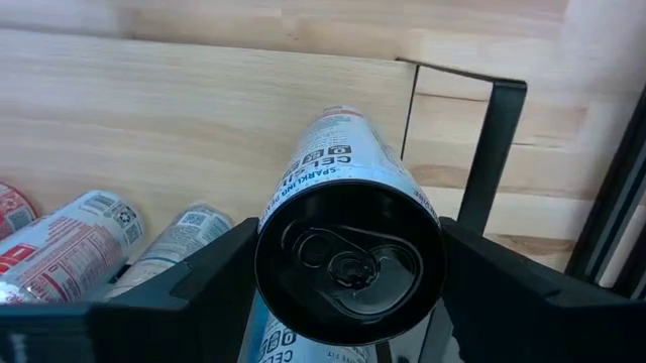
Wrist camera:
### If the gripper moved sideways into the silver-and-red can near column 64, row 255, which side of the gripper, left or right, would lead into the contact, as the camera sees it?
left

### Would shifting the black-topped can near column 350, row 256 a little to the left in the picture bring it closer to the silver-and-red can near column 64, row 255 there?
yes

